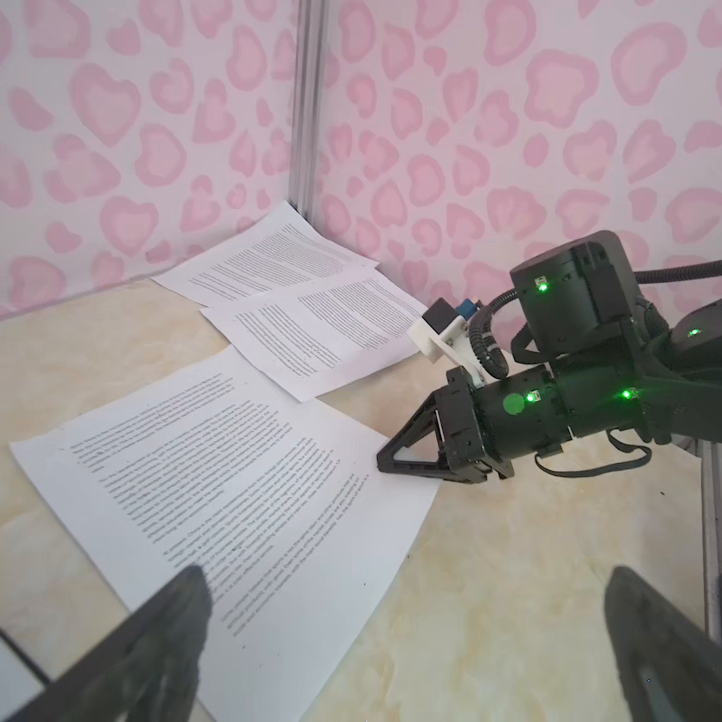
the page at pixel [228, 478] lateral side	Left
